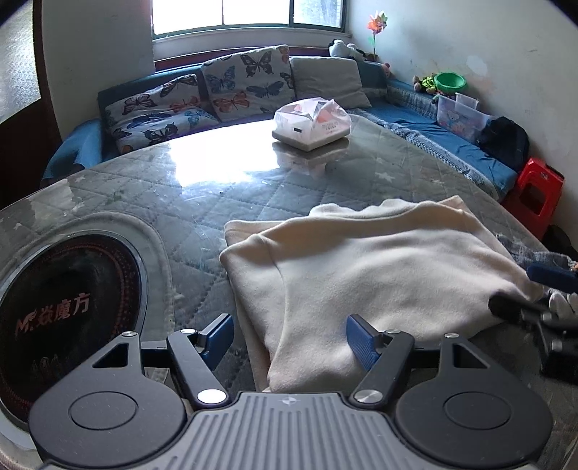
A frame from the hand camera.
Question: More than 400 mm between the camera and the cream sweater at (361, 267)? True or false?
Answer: false

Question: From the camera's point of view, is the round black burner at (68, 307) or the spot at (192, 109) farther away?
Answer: spot at (192, 109)

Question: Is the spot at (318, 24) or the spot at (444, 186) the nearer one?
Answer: spot at (444, 186)

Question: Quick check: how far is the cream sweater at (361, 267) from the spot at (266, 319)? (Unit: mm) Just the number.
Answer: 81

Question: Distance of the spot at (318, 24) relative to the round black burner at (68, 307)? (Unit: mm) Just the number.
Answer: 3205

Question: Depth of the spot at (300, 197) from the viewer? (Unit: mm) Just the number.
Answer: 303

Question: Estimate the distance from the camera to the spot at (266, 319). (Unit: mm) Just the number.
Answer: 158

